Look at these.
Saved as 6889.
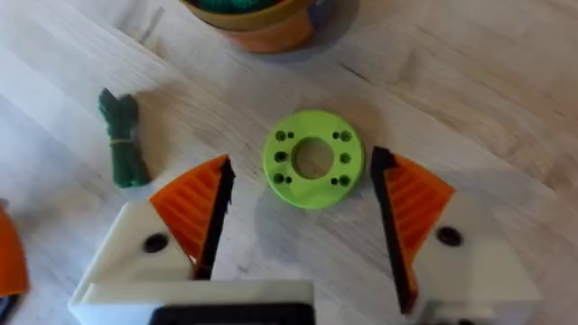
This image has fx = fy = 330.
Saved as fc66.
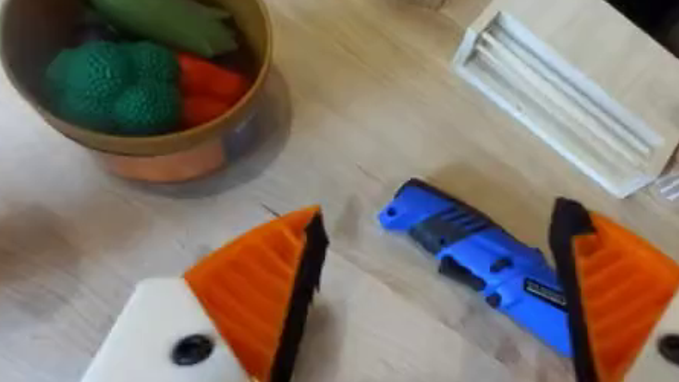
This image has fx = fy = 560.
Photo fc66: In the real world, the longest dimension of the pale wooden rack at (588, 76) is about 20.0 centimeters.
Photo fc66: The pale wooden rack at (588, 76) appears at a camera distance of 47.4 centimeters.
